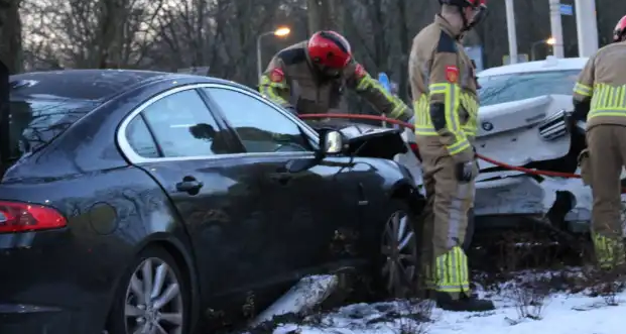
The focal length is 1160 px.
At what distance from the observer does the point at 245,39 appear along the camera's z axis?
4290cm

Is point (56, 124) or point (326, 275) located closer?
point (56, 124)

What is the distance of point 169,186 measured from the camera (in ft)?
18.6

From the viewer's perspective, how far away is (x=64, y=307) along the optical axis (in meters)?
4.96

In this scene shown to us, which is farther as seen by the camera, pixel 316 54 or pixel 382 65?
pixel 382 65

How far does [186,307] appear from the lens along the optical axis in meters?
5.75

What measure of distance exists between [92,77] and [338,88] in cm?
404

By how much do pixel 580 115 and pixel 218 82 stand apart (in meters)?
2.96

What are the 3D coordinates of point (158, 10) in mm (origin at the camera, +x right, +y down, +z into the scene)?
(-5974, -6054, 44984)

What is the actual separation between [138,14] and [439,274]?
36.9 meters

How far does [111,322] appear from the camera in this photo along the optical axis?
5.21 metres

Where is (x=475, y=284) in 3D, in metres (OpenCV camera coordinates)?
(1.16, 0.84, 8.26)

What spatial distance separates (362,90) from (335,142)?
95.5 inches

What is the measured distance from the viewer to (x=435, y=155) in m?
7.28

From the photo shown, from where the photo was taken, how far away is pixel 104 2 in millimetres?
18714

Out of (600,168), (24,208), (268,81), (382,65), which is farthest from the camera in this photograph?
(382,65)

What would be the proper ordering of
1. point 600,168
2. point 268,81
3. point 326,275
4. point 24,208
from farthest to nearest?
point 268,81 → point 600,168 → point 326,275 → point 24,208

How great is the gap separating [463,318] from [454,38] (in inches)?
68.1

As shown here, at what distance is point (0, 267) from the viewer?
4.84 meters

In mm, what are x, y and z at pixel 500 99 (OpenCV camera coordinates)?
(1595, -575, 9833)

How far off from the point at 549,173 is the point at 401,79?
37.5m

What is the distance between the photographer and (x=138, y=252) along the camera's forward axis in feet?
17.4

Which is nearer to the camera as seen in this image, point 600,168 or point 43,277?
point 43,277
